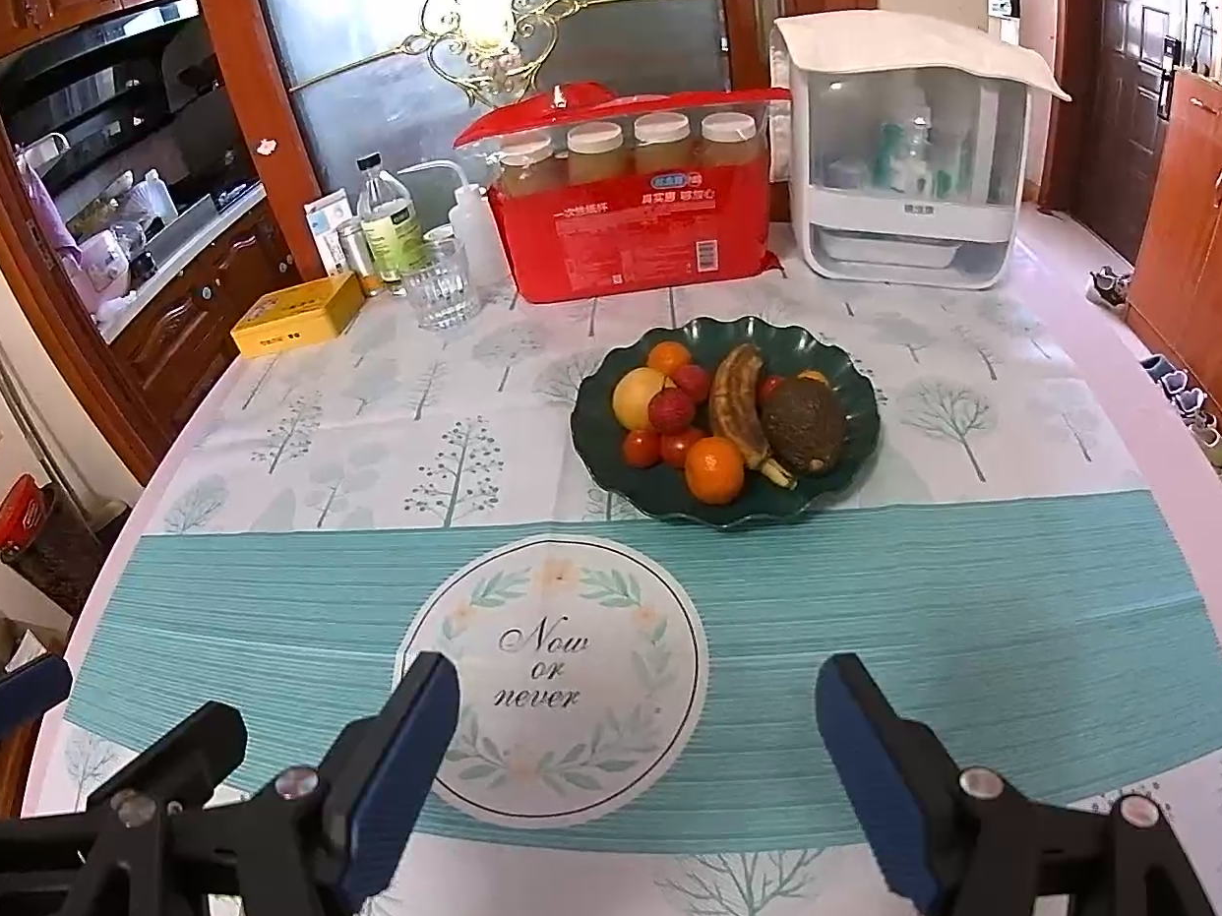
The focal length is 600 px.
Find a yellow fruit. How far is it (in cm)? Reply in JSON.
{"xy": [638, 397], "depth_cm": 45.0}
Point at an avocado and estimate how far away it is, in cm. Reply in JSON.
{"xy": [803, 427], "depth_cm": 40.1}
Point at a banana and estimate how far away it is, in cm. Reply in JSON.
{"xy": [736, 410], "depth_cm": 43.0}
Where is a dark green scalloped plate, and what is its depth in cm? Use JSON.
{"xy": [857, 410], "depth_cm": 44.8}
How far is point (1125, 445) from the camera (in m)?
0.409
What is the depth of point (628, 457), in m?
0.449
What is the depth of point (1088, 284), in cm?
189.0
